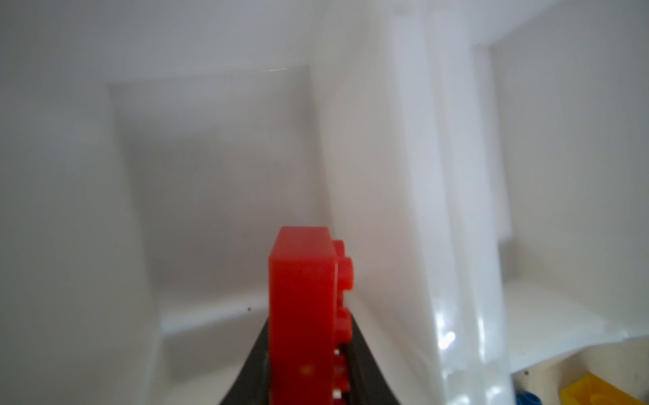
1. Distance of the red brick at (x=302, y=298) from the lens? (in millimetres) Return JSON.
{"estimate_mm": 63}
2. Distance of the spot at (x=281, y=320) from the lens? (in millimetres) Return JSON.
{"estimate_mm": 64}
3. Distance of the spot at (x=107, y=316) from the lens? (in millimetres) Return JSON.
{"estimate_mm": 83}
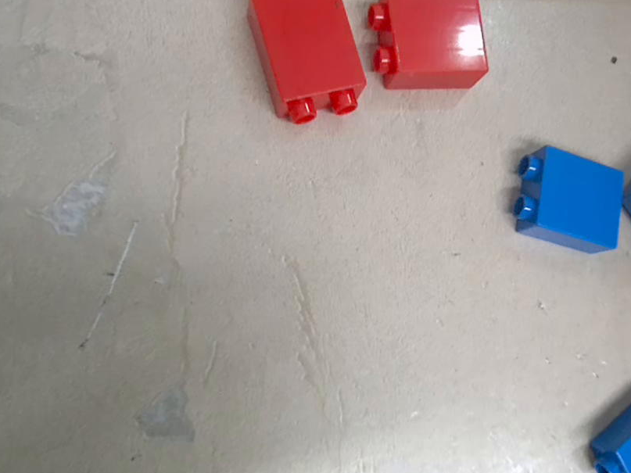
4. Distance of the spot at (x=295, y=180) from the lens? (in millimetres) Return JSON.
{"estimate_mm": 196}
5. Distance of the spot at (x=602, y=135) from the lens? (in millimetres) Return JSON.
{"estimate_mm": 223}
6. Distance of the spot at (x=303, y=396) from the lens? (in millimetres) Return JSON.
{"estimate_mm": 184}
